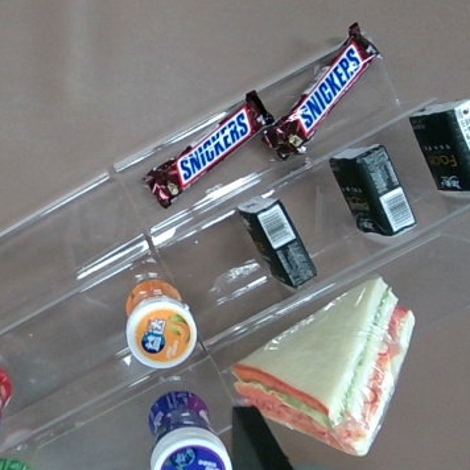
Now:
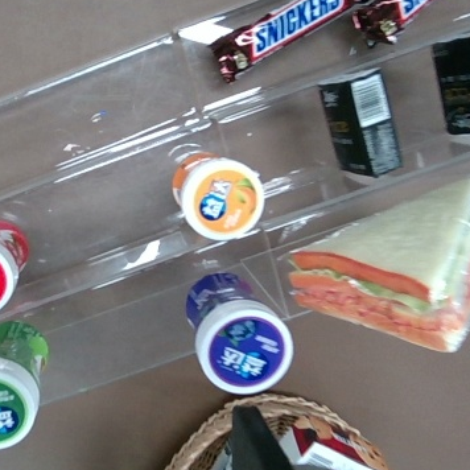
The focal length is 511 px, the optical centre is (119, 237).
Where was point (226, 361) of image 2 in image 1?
out of view
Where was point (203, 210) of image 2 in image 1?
[146, 346]
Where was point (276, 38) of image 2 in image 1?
[199, 166]
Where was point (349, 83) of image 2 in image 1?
[255, 215]
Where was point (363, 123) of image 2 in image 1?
[274, 245]
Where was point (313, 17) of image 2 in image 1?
[227, 144]
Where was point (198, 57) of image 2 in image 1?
[136, 189]
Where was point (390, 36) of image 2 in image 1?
[299, 147]
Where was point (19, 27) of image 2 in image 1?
out of view
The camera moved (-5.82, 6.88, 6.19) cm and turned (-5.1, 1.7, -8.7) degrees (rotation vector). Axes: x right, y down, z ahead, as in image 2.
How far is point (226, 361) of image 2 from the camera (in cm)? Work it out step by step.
Match in image 1: out of view, so can't triangulate
Estimated depth ≈ 30.1 cm
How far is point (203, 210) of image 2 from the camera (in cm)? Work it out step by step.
Match in image 1: (146, 346)
Lens distortion: small
With the camera's turn undone = (146, 346) rotated by (5.1, -1.7, 8.7) degrees = (117, 301)
Parallax in y = 301 − 210 = 91 px
Pixels from centre = 301 − 237 = 64 px
Depth = (focal length × move down − pixels from centre × move ahead) ÷ parallax = (511 × 6.88 − 64 × 6.19) ÷ 91 = (3515.68 − 396.16) ÷ 91 = 3119.52 ÷ 91 = 34.3 cm
